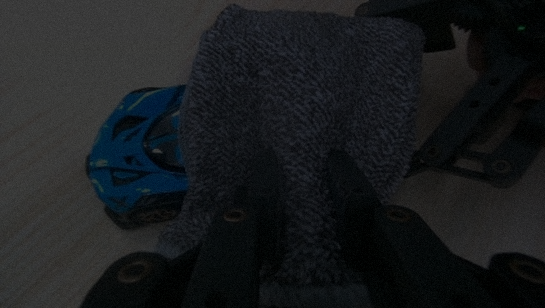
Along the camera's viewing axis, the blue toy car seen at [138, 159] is 13.1cm out.
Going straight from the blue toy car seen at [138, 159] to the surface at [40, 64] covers 12.2cm.
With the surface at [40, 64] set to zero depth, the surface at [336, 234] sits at -10.1cm.
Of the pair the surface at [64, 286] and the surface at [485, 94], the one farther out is the surface at [64, 286].
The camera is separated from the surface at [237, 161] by 10.5cm.
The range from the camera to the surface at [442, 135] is 11.0cm.
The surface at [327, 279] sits 7.6cm from the camera.
